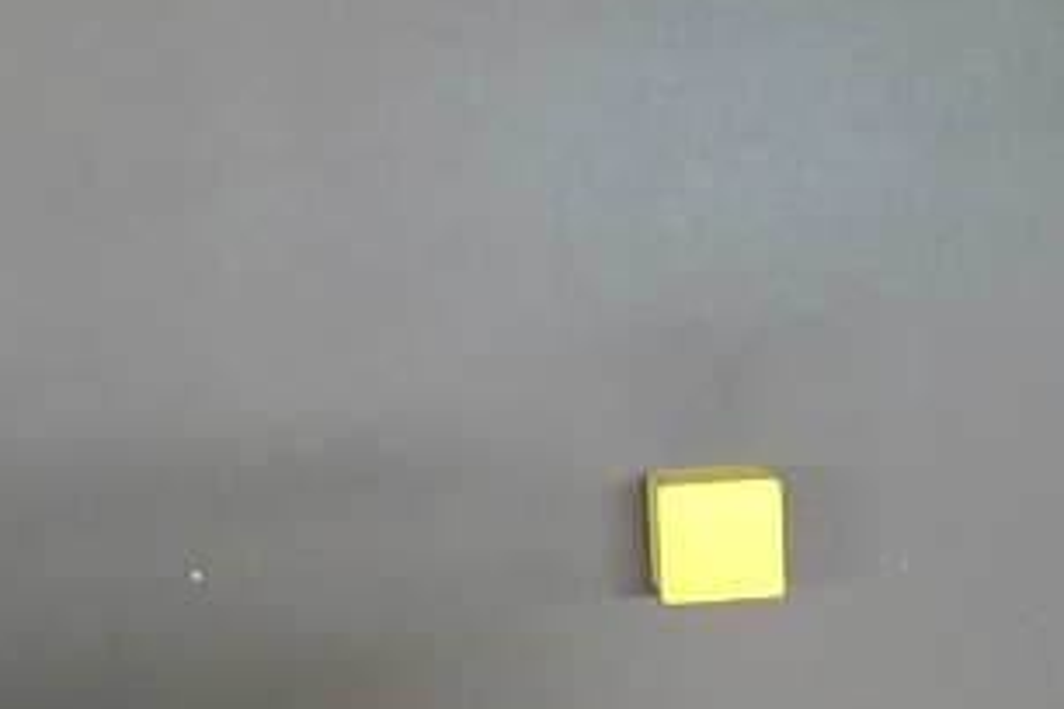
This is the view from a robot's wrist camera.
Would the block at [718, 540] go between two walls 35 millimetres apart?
No.
